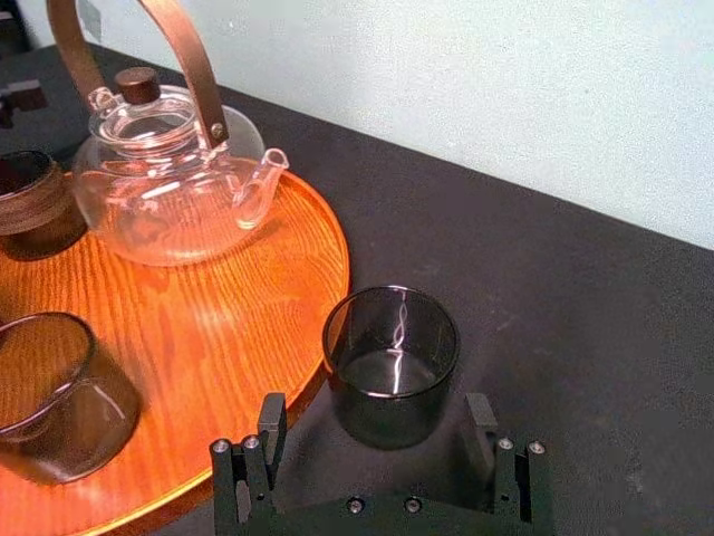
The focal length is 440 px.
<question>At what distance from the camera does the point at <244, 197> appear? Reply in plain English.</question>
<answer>Its depth is about 30.1 cm.</answer>
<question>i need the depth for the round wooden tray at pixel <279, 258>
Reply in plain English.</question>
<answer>Looks like 33.2 cm.</answer>
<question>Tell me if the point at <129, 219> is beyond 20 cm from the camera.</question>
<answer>Yes</answer>
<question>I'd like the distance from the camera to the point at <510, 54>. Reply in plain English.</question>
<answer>Roughly 33.5 cm from the viewpoint.</answer>
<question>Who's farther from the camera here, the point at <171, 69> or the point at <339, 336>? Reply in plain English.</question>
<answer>The farther one is the point at <171, 69>.</answer>
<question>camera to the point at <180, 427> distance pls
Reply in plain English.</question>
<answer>Approximately 24.1 cm.</answer>
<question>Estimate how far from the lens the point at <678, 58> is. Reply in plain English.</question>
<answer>27.5 cm, roughly.</answer>
